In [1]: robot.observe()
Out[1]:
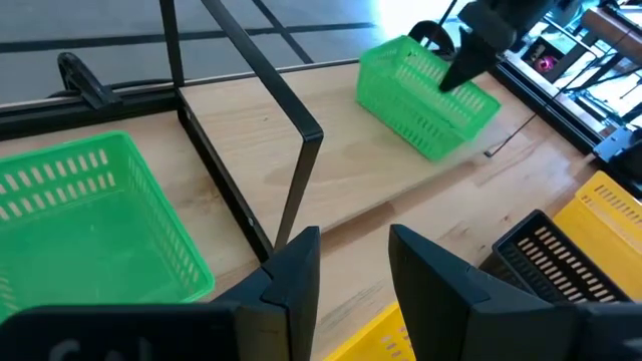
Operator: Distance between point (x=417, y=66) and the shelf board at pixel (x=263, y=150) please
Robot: Roughly 9.0 inches.
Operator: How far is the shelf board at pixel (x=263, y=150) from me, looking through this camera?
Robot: Approximately 12.4 inches.
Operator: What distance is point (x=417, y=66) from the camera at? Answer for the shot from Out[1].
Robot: 15.9 inches or so.
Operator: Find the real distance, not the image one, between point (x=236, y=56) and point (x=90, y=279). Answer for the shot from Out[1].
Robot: Around 71.4 inches.
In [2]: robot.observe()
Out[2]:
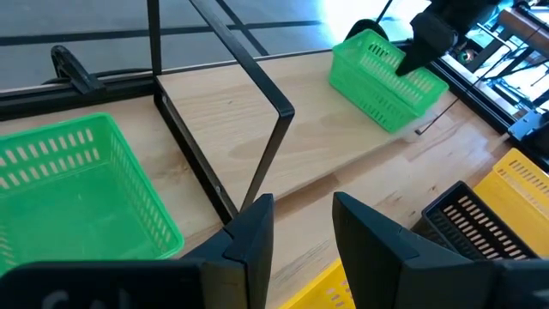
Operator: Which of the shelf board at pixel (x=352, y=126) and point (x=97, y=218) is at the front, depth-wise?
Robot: It looks like point (x=97, y=218) is nearer.
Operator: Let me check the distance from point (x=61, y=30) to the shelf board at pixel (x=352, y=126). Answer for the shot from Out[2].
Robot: ~74.5 inches
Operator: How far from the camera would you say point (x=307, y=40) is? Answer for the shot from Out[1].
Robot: Estimated at 85.1 inches.
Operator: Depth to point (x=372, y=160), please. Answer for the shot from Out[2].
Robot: Depth: 16.8 inches.
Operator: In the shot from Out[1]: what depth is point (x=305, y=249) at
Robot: 3.3 inches or so.
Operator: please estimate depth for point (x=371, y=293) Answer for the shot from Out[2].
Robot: Approximately 2.9 inches.
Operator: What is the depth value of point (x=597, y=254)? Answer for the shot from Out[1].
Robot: I'd estimate 16.9 inches.
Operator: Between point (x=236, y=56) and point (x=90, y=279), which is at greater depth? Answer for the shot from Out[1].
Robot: Point (x=236, y=56) is further away.
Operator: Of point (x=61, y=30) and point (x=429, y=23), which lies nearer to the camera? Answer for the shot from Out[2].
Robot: That would be point (x=429, y=23).
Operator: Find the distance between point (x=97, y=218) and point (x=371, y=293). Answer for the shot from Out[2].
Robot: It comes to 10.6 inches.
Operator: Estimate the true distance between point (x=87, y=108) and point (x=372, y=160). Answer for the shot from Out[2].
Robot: I get 15.3 inches.
